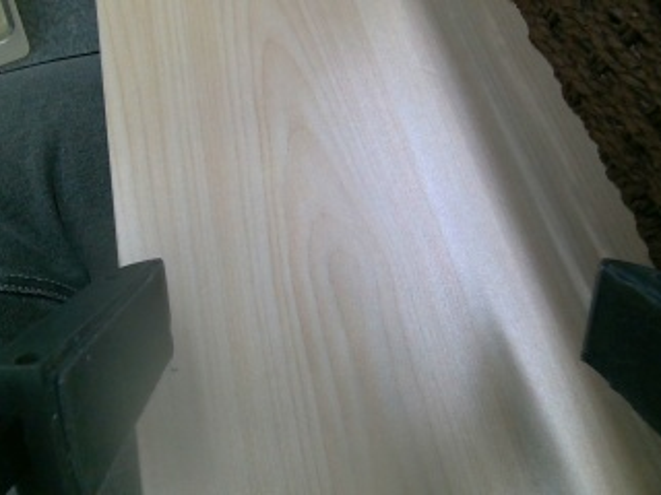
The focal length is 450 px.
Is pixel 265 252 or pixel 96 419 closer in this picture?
pixel 96 419

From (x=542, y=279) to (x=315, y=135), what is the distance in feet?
0.296

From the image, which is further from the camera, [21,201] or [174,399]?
[21,201]

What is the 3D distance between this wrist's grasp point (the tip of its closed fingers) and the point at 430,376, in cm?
4.0

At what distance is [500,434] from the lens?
0.122 meters

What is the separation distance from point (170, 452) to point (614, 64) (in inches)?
6.69

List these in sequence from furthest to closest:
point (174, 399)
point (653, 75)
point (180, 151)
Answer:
point (180, 151)
point (174, 399)
point (653, 75)

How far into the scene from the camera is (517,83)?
0.525ft

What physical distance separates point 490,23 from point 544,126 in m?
0.049

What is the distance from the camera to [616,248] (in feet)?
0.445

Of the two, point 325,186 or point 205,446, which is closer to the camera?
point 205,446

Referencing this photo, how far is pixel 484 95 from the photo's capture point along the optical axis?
0.160 m

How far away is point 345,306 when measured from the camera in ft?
0.457

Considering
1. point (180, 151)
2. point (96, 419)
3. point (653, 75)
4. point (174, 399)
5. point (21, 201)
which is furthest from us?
point (21, 201)

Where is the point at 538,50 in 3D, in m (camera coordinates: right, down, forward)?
(0.076, -0.072, 0.163)

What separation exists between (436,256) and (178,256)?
3.33 inches

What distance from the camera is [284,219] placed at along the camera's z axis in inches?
5.96

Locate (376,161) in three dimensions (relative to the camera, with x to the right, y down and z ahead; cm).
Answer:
(1.6, -3.0, 15.5)

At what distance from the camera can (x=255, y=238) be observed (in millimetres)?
150

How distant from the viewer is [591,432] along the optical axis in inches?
4.72

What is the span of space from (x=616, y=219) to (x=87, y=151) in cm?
26.6

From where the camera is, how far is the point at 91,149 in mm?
262

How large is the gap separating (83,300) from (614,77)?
147mm

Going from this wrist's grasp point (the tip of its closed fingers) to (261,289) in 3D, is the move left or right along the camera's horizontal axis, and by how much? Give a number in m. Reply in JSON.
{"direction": "left", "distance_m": 0.032}

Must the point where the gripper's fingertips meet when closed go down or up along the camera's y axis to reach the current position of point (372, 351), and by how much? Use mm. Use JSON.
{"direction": "down", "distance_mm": 25}

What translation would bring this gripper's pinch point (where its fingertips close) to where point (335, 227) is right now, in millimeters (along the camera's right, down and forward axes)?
(-9, -13, 36)

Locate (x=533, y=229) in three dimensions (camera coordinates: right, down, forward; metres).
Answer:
(0.064, -0.006, 0.141)
